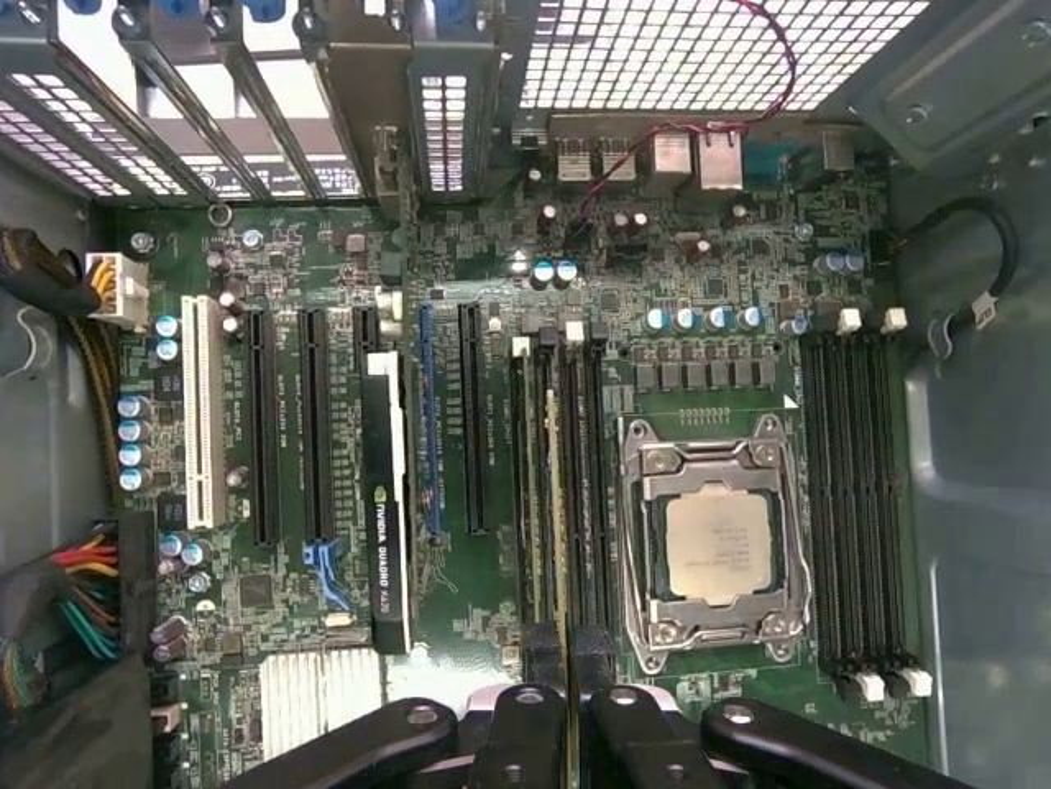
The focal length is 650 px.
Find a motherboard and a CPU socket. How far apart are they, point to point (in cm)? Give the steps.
Motherboard: at (444, 434), depth ≈ 26.0 cm
CPU socket: at (713, 562), depth ≈ 26.1 cm
Difference in the image plane ≈ 12.0 cm
Depth difference = 26.1 - 26.0 = 0.1 cm
Total distance = √(difference in the image plane² + depth difference²) = √(12.0² + 0.1²) = 12.0 cm
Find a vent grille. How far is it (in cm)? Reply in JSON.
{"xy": [692, 56], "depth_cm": 20.1}
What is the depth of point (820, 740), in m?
0.099
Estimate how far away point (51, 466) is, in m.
0.216
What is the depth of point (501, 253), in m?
0.266
